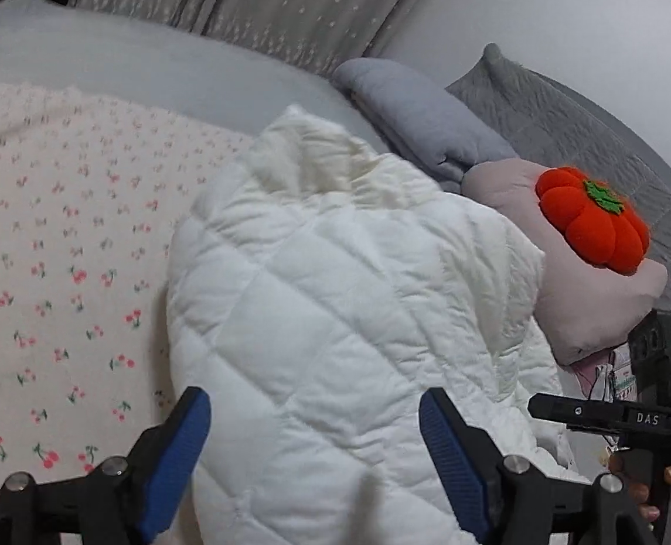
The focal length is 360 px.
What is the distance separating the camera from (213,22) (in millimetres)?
1753

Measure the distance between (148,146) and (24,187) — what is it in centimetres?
17.6

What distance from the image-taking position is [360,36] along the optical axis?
2.274m

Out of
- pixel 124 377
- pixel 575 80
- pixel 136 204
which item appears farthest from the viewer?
pixel 575 80

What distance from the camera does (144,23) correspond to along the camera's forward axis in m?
0.943

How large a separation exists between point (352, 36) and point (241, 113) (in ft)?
7.240

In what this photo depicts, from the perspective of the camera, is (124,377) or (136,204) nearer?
(124,377)

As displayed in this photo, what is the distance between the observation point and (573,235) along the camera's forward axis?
720 mm

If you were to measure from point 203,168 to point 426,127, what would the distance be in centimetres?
74.6

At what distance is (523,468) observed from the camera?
63 mm

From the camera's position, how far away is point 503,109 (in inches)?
58.14

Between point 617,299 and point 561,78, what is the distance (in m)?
1.359

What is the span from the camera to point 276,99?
0.821 m

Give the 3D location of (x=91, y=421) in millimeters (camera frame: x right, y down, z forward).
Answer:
(-143, 85, 162)

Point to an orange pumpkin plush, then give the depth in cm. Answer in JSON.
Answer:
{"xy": [592, 219], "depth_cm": 70.2}

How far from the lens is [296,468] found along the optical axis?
106 mm

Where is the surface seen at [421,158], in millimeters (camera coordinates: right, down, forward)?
(237, -313, 935)

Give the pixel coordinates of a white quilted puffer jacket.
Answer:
(347, 353)

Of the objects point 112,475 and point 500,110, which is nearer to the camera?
point 112,475
